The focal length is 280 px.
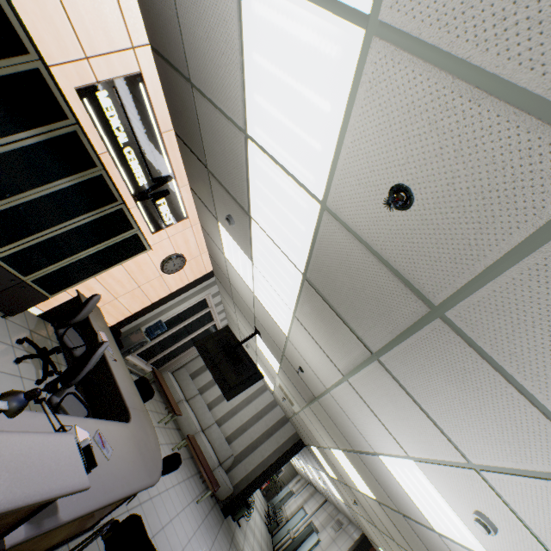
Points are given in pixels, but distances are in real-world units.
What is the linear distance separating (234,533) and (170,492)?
179 inches

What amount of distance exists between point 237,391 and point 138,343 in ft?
10.1

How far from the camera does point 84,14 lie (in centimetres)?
267

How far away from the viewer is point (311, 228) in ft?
7.39

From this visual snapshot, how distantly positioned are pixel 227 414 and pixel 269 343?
18.9ft

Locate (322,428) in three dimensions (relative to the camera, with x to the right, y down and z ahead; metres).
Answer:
(1.00, 3.27, 5.89)

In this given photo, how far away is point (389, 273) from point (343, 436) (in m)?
4.15

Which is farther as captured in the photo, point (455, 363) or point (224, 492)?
point (224, 492)

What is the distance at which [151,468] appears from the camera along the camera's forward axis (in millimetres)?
3609

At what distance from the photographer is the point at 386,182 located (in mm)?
1428

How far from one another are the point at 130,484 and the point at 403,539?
5.02 meters

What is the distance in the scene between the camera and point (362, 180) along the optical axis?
5.08 ft

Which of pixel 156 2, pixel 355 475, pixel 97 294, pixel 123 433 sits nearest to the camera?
pixel 156 2

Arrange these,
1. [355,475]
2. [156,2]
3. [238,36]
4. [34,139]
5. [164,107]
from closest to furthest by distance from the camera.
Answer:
[238,36] < [156,2] < [34,139] < [164,107] < [355,475]

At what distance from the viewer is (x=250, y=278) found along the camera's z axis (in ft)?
15.0

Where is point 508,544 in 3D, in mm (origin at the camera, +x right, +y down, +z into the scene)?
(1857, 2146, 2197)

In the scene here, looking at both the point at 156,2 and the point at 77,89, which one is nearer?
the point at 156,2

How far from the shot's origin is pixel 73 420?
2.60 metres

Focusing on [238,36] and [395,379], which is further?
[395,379]

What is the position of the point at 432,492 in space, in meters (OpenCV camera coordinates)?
(1.65, 2.29, 2.90)

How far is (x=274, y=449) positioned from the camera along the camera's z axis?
31.7ft

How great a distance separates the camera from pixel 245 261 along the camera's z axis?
430 centimetres

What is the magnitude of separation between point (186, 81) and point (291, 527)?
60.8 feet
